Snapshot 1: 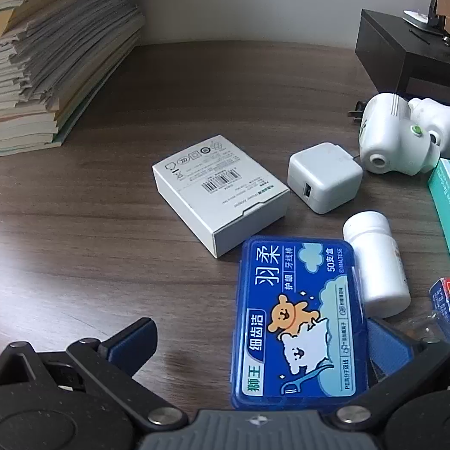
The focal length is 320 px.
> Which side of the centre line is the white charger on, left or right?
right
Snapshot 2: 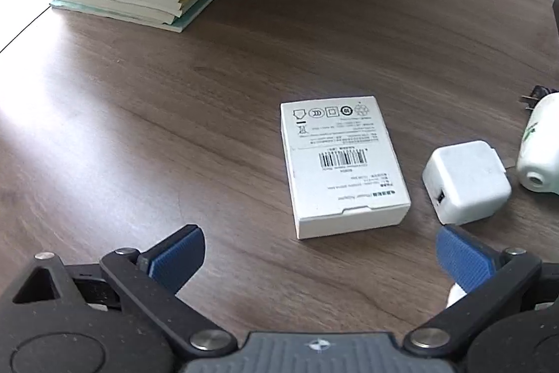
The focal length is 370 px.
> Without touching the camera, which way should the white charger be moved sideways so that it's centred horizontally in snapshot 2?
left
